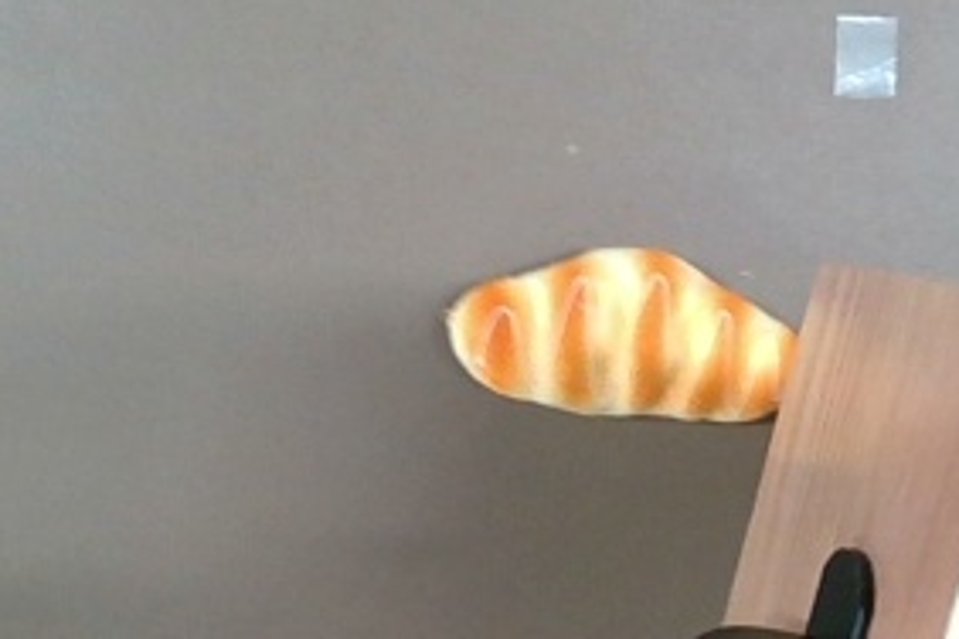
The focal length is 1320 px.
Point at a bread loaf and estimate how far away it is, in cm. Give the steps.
Position in the image: (620, 334)
Opposite edges: (620, 249), (620, 416)
Size in pixels = 416 - 249 = 167 px
Actual size: about 6.1 cm
Distance = focal length * actual size / size in pixels = 1320 * 6.1 / 167 = 48.2 cm
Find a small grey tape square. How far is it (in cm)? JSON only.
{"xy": [865, 59], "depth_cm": 50.7}
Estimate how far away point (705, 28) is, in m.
0.497
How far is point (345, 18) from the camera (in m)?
0.478
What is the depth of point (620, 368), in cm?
48.1
